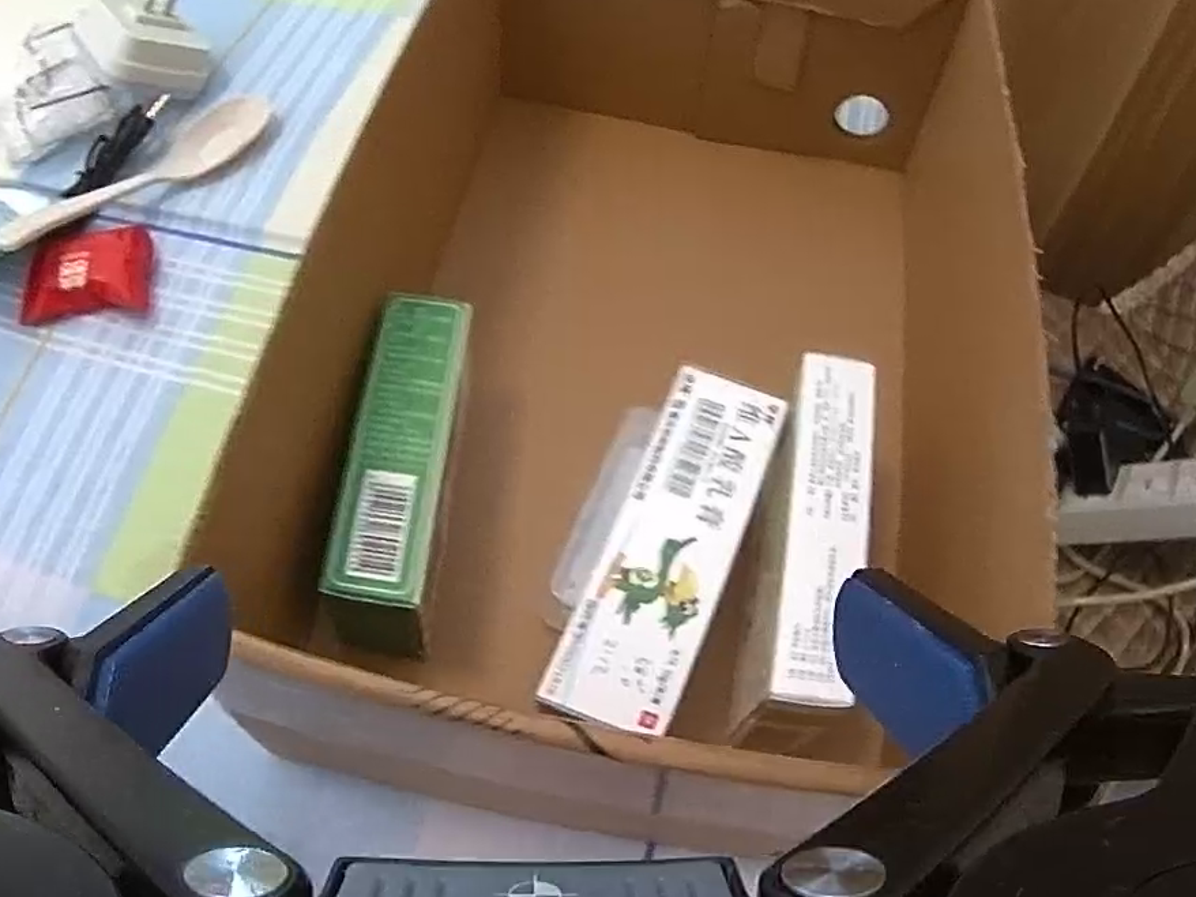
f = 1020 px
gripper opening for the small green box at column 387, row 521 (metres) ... 0.033
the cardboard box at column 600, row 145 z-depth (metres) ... 0.494
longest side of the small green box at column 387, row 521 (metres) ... 0.124
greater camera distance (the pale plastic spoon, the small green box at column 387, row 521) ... pale plastic spoon
